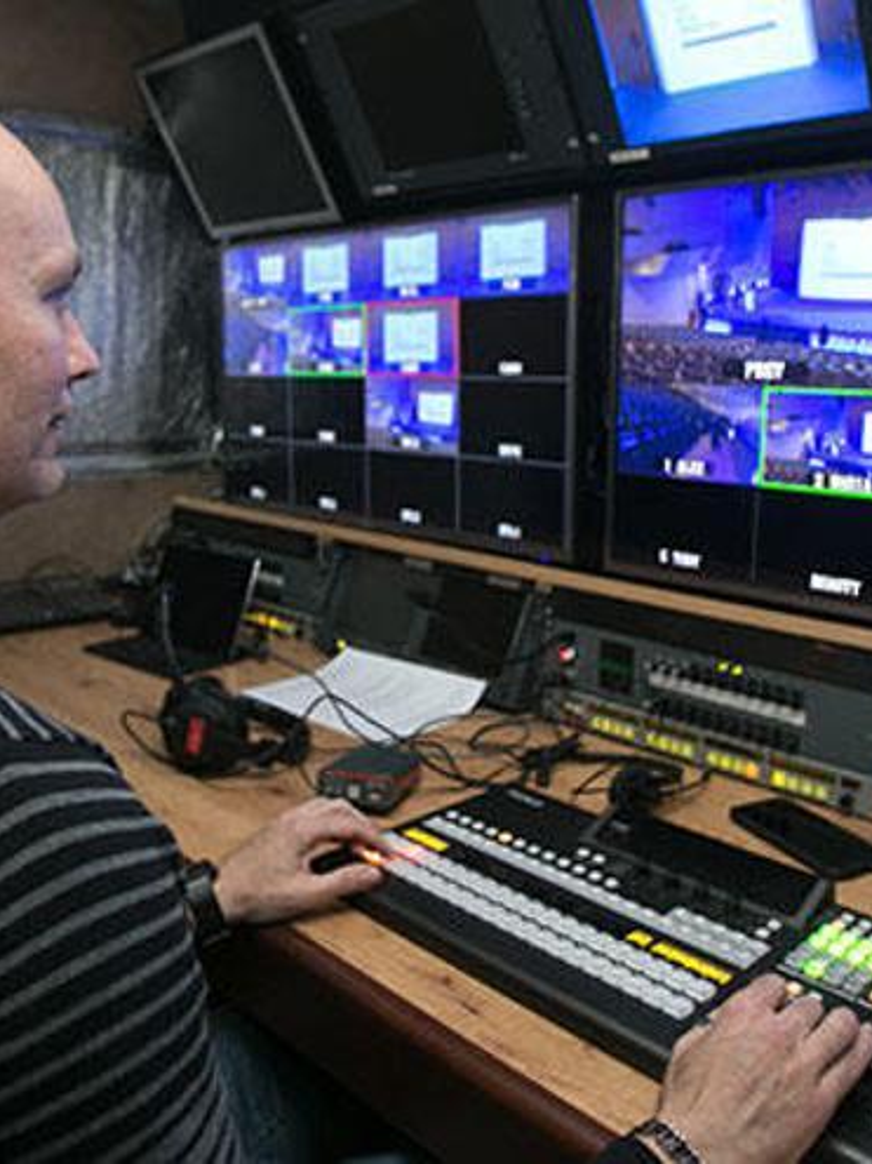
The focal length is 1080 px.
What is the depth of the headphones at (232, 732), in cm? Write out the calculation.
Edges: (165, 692), (305, 759)
Real size ~ 22.7 cm
Size in the image = sqrt((305 - 165)**2 + (759 - 692)**2) = 155 px
Depth = focal length * real size / size in the image = 1080 * 22.7 / 155 = 158.2 cm
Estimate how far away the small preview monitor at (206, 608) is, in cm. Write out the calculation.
Edges: (193, 542), (193, 671)
Real size ~ 26.4 cm
Size in the image = 671 - 542 = 129 px
Depth = focal length * real size / size in the image = 1080 * 26.4 / 129 = 221.0 cm
